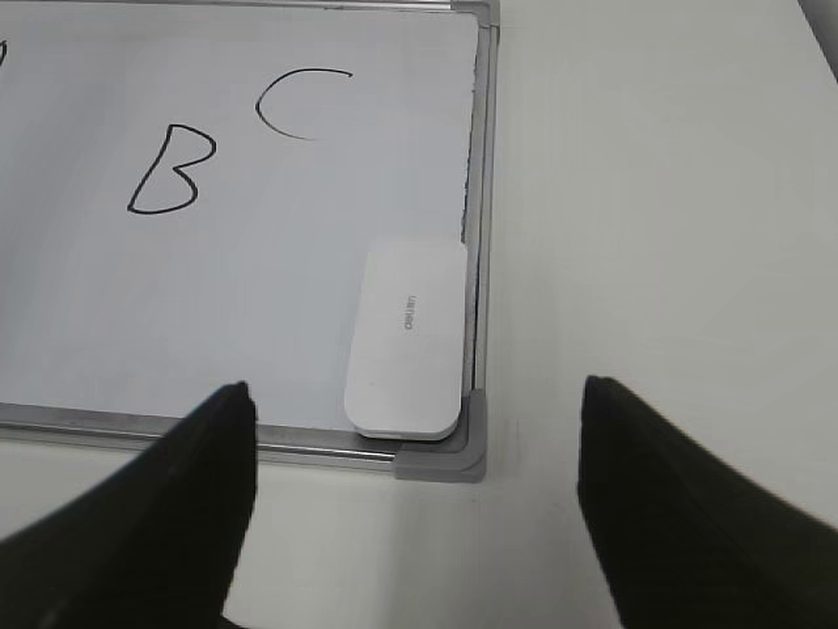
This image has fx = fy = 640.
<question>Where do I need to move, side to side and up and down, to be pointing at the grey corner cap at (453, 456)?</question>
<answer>right by 22mm; down by 137mm</answer>
